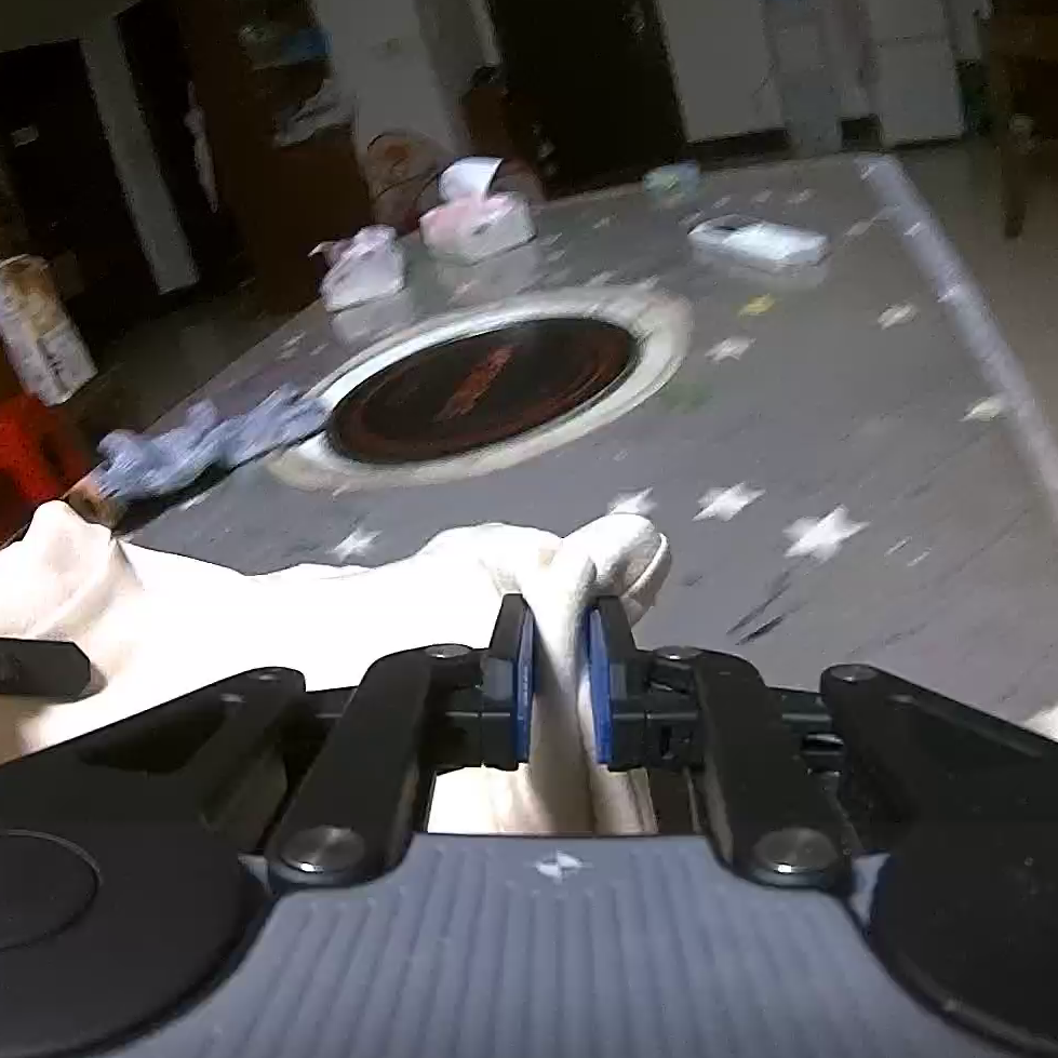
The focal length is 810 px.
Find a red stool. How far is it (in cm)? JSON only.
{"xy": [19, 445], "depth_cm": 172.2}
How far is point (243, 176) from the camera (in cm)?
373.3
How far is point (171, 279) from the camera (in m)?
4.679
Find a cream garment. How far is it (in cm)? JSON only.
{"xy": [134, 601], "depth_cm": 23.7}
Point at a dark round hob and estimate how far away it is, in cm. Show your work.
Location: (458, 397)
Endpoints: (330, 436), (637, 341)
Span in pixels = sqrt((637 - 330)^2 + (436 - 341)^2) = 321 px
True span: about 22.9 cm
Depth = focal length * true span / span in pixels = 810 * 22.9 / 321 = 57.8 cm
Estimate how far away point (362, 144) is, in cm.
425.1
